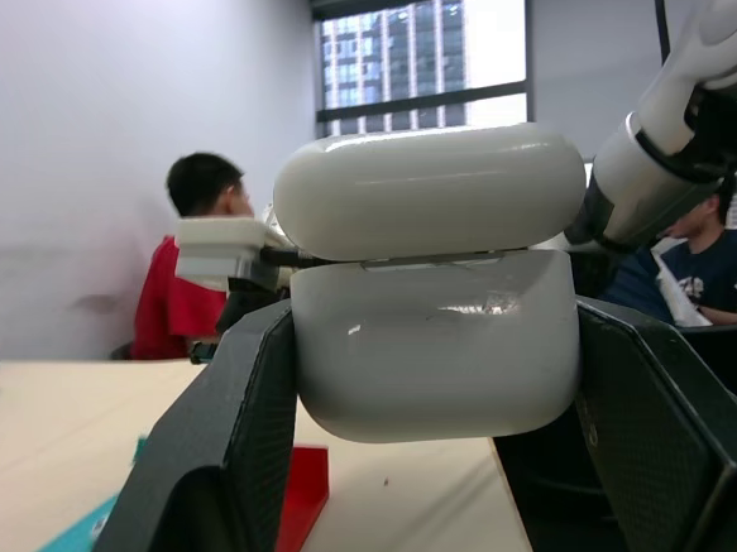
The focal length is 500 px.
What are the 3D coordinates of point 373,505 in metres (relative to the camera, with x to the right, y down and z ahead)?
(0.003, 0.156, 0.335)

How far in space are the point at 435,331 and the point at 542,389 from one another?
2.0cm

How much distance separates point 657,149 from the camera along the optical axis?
0.281m

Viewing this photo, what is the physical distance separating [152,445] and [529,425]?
0.058 m

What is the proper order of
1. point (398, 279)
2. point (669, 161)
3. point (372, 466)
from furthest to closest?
point (372, 466) → point (669, 161) → point (398, 279)

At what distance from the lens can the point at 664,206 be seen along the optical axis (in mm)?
302

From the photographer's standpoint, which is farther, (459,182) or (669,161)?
(669,161)

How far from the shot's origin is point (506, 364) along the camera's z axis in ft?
0.267

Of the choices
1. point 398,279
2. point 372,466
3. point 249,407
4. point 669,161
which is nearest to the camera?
point 249,407

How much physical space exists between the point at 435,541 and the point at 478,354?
0.845ft

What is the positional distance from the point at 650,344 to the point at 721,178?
0.871ft

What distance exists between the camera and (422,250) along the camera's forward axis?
0.084 meters

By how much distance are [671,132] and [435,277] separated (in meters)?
0.253

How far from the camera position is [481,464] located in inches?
15.54

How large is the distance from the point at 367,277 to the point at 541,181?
0.033 metres

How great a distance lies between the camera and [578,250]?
365mm

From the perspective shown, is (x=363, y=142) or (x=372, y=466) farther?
(x=372, y=466)

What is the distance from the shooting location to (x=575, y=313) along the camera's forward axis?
0.286 feet

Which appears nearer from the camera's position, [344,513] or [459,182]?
[459,182]

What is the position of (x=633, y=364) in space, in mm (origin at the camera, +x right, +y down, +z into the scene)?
(38, 13, 71)

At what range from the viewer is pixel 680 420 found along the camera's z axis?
6.0cm

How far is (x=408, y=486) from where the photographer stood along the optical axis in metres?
0.359

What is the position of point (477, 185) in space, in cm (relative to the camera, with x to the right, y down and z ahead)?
(1.7, -1.4, 7.8)
